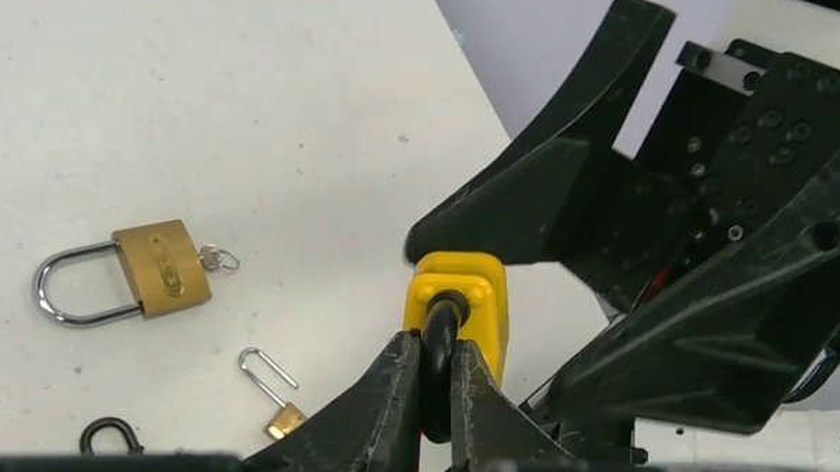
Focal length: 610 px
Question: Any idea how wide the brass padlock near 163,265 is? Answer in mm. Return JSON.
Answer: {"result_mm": 64}

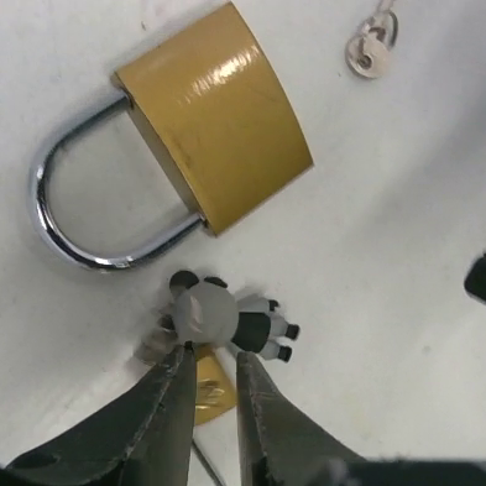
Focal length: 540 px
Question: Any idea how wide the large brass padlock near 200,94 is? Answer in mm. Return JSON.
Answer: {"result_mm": 58}

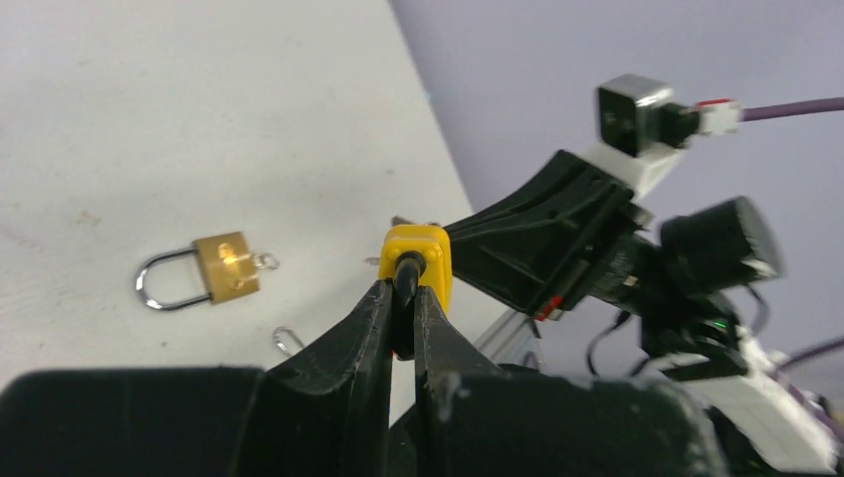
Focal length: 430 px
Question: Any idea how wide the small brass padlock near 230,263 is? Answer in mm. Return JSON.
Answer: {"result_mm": 65}

